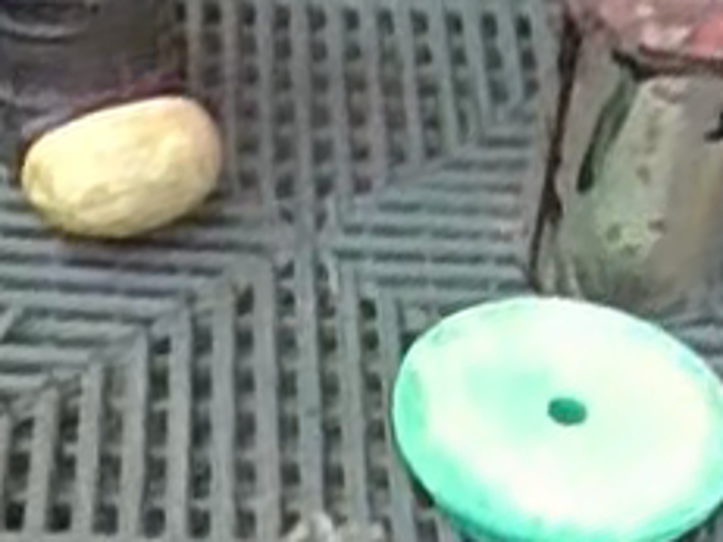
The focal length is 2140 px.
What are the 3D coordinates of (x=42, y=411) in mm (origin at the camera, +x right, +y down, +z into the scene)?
(-94, 42, 629)

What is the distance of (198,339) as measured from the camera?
0.66 meters

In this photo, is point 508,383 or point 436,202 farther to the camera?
point 436,202

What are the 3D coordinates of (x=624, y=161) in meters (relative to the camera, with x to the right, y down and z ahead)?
(0.079, -0.033, 0.643)

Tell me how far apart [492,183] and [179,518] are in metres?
0.19

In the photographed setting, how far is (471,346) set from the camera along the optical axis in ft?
2.03

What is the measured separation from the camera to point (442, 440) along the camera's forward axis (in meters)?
0.60

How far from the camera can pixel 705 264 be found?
67.7 centimetres

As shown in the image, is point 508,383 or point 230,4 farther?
point 230,4

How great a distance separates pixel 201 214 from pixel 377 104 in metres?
0.11

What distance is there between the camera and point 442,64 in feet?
2.62

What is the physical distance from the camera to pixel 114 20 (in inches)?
26.31

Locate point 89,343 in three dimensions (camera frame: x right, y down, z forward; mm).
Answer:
(-84, 22, 656)

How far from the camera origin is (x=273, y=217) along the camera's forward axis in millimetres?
717

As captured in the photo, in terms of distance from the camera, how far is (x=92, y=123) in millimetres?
654

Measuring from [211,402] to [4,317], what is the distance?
2.73 inches

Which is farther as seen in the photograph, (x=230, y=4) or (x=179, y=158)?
(x=230, y=4)

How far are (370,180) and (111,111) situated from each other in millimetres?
120

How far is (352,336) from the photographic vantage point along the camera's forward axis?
0.68m

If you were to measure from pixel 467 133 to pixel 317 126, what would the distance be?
53mm
